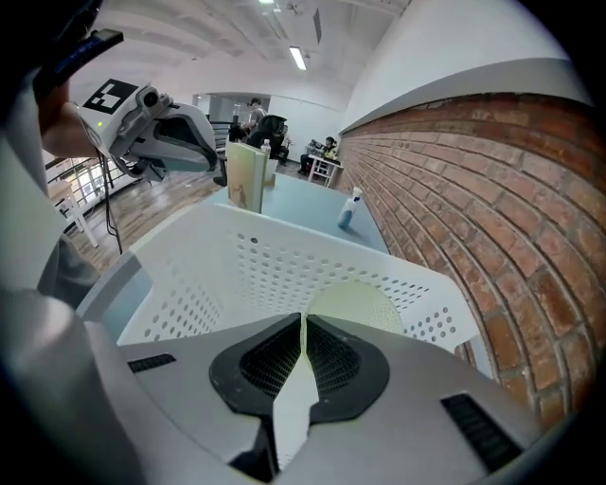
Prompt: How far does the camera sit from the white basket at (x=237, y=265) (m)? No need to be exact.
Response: 0.17 meters

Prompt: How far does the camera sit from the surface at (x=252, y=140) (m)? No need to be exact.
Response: 0.94 meters

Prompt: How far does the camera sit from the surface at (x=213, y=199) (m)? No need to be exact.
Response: 0.51 meters

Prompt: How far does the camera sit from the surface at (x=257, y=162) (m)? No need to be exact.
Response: 0.26 meters

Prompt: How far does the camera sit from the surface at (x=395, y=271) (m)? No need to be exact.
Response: 0.15 meters

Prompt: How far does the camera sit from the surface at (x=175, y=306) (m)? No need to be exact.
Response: 0.11 meters

